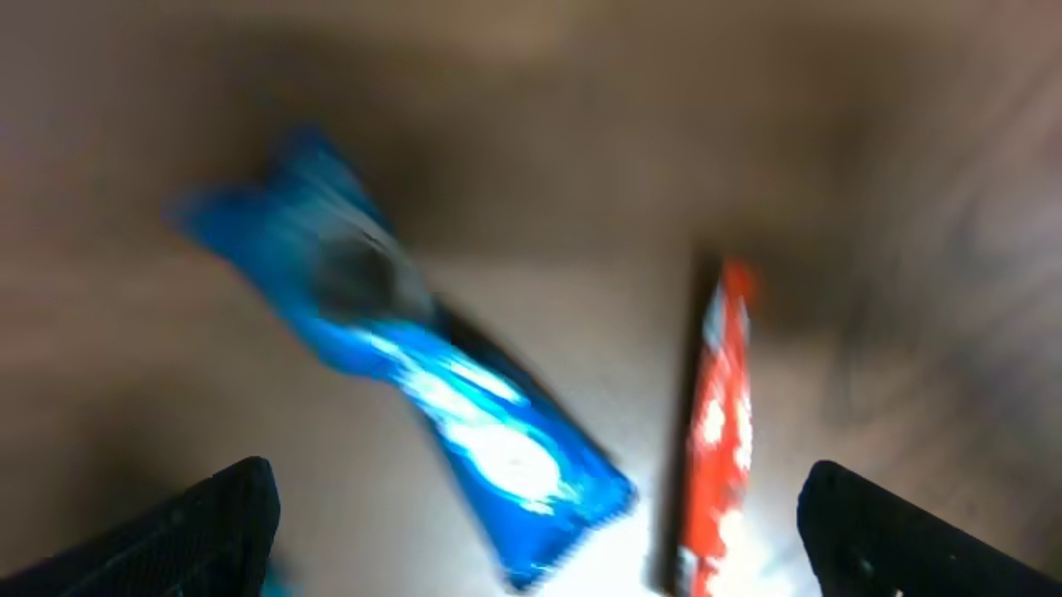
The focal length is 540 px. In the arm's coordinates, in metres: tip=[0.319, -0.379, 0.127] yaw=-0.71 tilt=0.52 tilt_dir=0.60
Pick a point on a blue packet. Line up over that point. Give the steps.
Blue packet: at (430, 382)
Where the gripper would land: (492, 407)
Error right in the picture ≈ -0.022 m
Error up in the picture ≈ 0.010 m
Picture right, in the arm's axes = (cos(yaw), sin(yaw)) = (cos(-0.71), sin(-0.71)) = (0.758, -0.652)
Picture up, in the arm's axes = (-sin(yaw), cos(yaw)) = (0.652, 0.758)
Move = error right * picture right + error up * picture up = -0.022 * (0.758, -0.652) + 0.010 * (0.652, 0.758) = (-0.010, 0.022) m
Goal = tip + move = (0.319, -0.379) + (-0.010, 0.022) = (0.309, -0.357) m
Distance to move = sqrt((-0.010)^2 + 0.022^2) = 0.024 m
Lined up to begin with (within 0.02 m)? 0.024 >= 0.02, so no
